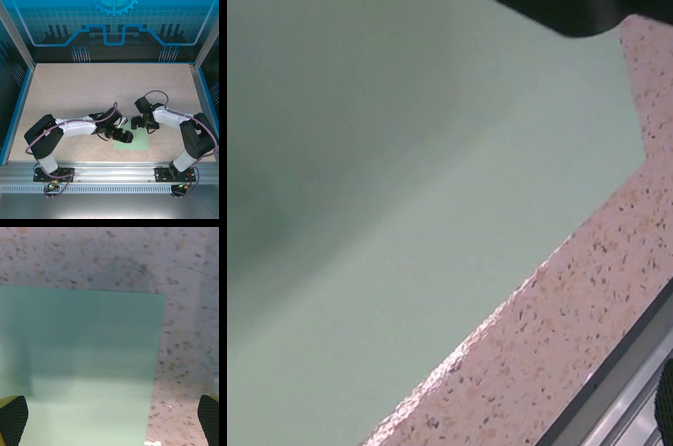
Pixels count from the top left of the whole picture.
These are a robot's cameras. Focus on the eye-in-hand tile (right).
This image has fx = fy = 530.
How far forward is the metal rail near (669, 335), measured from the fingertips along where the gripper points?
1: 1.3 inches
2: 4.2 inches
3: 2.3 inches
=> 2
Am I to the right of the metal rail near (669, 335), meaning I should slide left?
1: Yes
2: No
=> 2
